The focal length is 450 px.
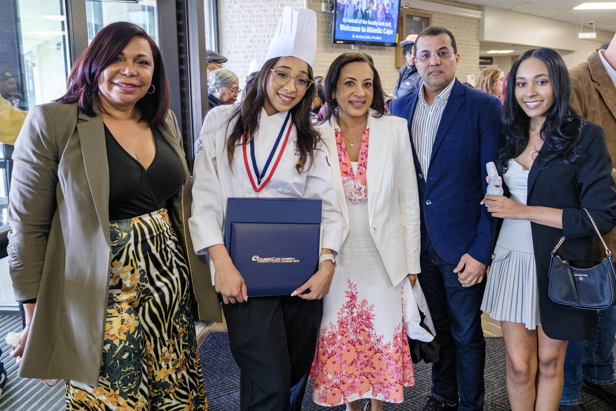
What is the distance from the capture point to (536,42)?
12742 mm

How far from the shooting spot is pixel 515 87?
1.92 meters

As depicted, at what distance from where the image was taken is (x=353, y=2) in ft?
25.0

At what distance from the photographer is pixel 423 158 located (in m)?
2.20

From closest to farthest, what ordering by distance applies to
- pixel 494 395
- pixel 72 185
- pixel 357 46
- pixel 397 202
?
pixel 72 185 → pixel 397 202 → pixel 494 395 → pixel 357 46

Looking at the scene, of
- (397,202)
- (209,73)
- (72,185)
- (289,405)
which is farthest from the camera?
(209,73)

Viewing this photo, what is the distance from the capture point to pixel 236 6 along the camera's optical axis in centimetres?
670

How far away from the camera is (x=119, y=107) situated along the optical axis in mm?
1607

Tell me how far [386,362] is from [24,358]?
55.2 inches

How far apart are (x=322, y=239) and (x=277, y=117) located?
52cm

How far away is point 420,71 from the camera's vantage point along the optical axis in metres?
2.27

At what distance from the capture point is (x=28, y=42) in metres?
2.11

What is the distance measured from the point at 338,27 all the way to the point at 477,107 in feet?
19.9

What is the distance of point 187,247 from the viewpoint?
1.74 metres

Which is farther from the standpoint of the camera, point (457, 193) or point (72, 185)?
point (457, 193)

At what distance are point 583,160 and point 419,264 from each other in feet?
2.61

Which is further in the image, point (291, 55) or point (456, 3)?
point (456, 3)

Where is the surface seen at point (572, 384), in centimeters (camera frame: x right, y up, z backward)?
(139, -94, -235)

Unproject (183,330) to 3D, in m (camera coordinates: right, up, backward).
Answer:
(-0.48, -0.48, -1.72)

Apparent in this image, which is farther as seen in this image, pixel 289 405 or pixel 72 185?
pixel 289 405

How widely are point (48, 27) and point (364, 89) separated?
156 centimetres

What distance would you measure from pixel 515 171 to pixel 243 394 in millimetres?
1443

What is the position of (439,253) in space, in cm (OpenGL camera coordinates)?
(63, -23, -215)
